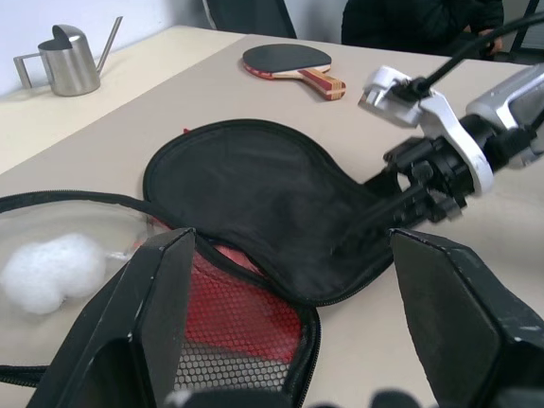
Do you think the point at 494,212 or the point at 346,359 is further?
the point at 494,212

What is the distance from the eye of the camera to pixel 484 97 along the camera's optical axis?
0.26m

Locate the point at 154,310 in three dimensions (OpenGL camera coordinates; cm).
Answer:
(-2.1, -1.9, -6.6)

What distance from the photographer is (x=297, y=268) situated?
0.902ft

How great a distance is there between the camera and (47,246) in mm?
246

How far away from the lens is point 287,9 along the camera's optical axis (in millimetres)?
1055

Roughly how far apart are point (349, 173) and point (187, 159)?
168 millimetres

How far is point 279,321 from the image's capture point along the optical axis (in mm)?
242

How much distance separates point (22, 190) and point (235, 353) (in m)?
0.28

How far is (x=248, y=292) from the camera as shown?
0.26m

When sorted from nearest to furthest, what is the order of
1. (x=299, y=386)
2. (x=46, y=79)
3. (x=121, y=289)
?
1. (x=121, y=289)
2. (x=299, y=386)
3. (x=46, y=79)

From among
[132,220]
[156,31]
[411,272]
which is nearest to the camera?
[411,272]

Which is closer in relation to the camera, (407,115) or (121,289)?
(121,289)

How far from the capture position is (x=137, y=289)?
0.07 meters

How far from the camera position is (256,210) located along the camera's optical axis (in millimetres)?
328

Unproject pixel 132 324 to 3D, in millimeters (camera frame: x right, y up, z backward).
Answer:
(-23, -20, -60)

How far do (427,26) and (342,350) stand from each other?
3.383 ft

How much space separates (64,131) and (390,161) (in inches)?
16.01

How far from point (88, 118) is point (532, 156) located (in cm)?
49.4

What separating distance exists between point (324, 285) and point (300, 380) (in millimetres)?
69

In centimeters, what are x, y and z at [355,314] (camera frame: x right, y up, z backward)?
(5.6, -7.5, -25.0)

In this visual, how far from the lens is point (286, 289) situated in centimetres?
25.4

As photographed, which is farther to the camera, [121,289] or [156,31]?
[156,31]
